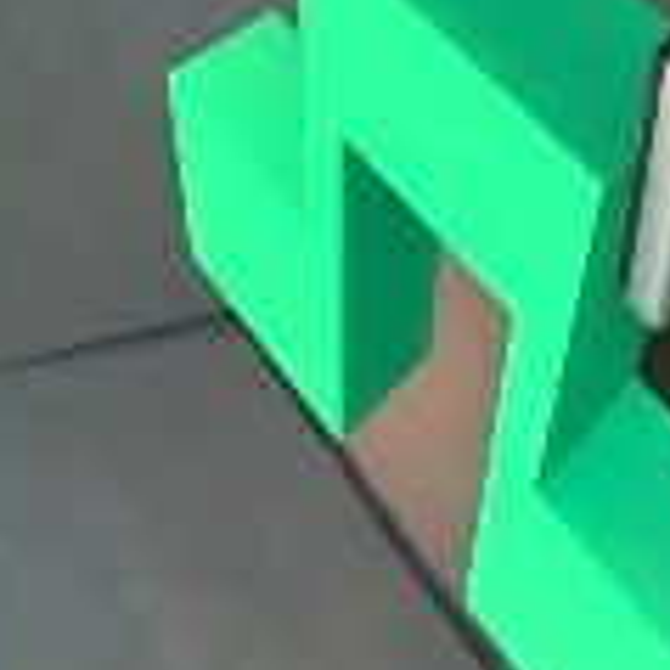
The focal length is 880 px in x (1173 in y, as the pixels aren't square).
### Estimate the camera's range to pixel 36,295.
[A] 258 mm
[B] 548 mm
[B]

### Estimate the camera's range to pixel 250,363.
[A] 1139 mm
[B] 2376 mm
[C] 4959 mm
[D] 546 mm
[D]

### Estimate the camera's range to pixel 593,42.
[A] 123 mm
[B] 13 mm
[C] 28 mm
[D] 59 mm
[A]

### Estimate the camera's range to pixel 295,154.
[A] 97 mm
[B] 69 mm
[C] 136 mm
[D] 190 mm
[D]

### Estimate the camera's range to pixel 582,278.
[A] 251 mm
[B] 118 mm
[B]

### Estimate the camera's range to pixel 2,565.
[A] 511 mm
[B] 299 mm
[A]

